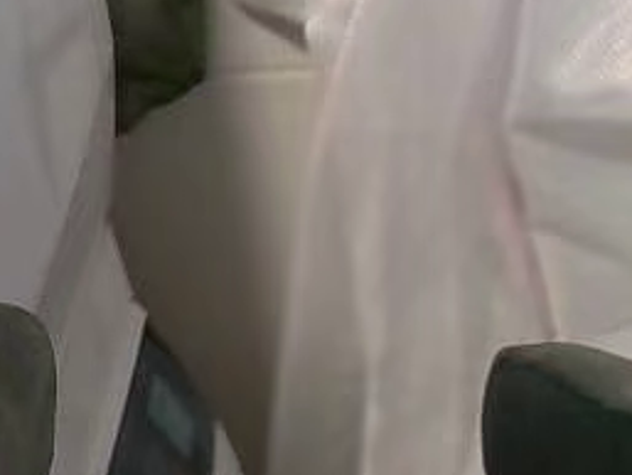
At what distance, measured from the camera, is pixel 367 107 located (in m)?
0.41

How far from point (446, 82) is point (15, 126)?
0.574 feet

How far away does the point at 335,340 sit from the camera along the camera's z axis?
1.583 feet

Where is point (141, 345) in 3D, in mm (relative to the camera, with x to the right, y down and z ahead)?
(-76, 47, 427)

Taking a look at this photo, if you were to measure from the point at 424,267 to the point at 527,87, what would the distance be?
98 mm

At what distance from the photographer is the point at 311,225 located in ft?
1.48

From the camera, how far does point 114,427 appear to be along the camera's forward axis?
1.308 ft

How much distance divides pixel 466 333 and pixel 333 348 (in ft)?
0.24

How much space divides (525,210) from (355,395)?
0.494 feet

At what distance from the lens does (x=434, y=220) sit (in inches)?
16.44

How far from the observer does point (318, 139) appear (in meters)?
0.43

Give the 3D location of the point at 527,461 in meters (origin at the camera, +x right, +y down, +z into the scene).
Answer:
(0.019, 0.021, 0.097)

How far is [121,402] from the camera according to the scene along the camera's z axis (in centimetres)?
40.4

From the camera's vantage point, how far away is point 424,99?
393 millimetres

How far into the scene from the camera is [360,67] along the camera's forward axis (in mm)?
400

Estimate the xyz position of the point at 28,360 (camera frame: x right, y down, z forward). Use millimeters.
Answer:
(-25, 11, 85)
